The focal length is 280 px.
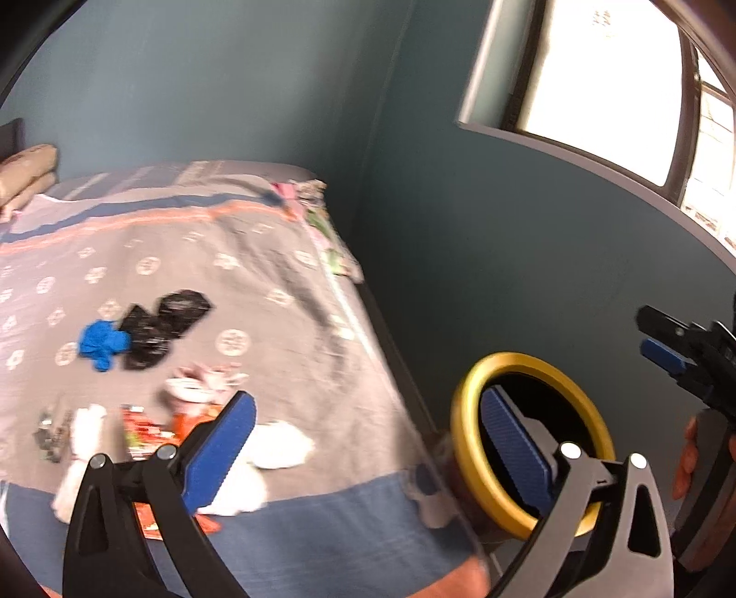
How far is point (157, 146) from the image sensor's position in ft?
3.392

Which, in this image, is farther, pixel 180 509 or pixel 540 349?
pixel 540 349

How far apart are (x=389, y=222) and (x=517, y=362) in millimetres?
991

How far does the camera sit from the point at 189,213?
0.569 metres

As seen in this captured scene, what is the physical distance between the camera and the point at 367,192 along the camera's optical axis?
4.852 feet

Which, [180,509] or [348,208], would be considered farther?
[348,208]

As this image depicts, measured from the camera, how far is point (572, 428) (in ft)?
1.066

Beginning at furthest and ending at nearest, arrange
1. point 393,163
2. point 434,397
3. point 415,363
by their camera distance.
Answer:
point 393,163 > point 415,363 > point 434,397

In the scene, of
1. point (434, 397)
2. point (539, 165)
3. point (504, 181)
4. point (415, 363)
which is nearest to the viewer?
point (539, 165)

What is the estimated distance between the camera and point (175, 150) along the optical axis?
3.600 feet

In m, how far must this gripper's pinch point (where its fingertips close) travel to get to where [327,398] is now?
0.205

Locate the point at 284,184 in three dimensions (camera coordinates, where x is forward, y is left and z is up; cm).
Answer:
(79.4, 26.1, 40.0)

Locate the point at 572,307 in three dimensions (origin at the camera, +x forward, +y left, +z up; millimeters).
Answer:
(445, -394, 11)

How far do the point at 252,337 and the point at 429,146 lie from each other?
0.919 metres

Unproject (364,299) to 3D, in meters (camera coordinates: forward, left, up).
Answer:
(1.347, 0.019, 0.062)

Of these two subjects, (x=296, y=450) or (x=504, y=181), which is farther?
(x=504, y=181)

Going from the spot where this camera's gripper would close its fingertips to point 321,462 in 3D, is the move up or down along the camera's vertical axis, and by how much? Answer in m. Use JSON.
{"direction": "down", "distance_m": 0.118}

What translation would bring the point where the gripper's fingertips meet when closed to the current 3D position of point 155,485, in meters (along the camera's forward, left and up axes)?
(-0.084, 0.054, -0.010)

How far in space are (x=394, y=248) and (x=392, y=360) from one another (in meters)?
0.466

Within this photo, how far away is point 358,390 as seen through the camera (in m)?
0.335

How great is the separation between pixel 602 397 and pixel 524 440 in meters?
0.487

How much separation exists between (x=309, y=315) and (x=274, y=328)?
59 millimetres

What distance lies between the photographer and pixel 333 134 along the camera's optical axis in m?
1.343

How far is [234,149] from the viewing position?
4.035ft

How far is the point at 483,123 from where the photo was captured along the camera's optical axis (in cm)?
73.5

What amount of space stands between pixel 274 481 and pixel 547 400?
393 mm

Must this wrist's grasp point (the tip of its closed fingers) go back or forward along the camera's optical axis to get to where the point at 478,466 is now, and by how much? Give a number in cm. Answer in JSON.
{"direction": "forward", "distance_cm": 8.4}
